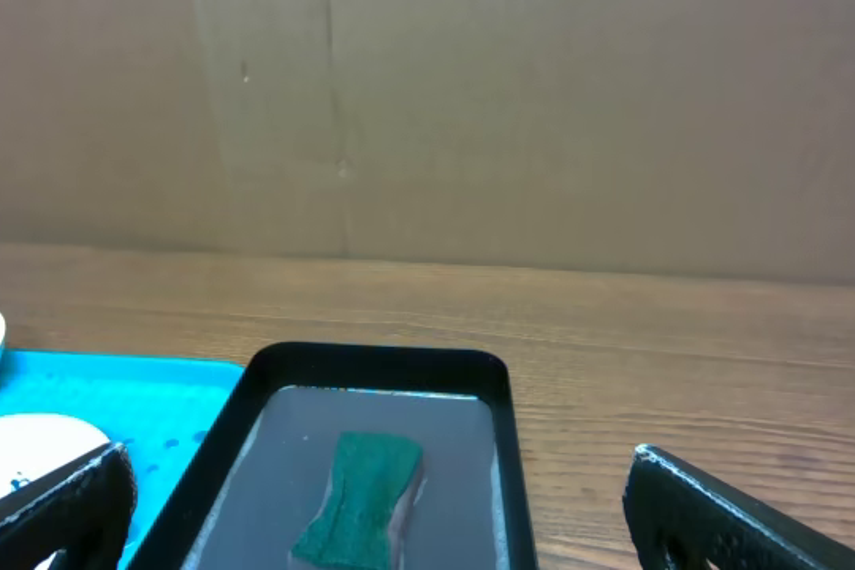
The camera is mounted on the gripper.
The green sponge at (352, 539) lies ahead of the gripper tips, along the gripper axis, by 4 in.
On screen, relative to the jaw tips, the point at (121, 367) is higher.
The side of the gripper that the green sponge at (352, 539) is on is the left.
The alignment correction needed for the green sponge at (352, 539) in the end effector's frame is 1 in to the left and 6 in down.
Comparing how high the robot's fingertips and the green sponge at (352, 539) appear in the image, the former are higher.
